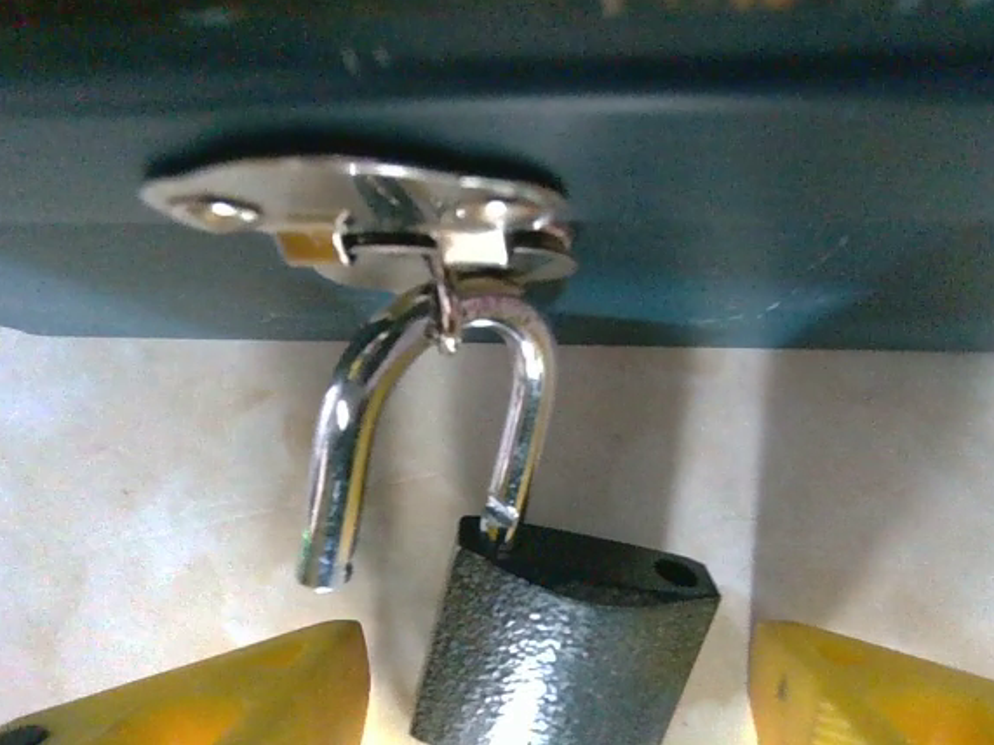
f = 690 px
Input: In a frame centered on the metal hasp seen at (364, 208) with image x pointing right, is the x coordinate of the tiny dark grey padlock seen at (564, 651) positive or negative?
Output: positive
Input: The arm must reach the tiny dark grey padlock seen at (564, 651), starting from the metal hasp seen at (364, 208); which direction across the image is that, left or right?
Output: right
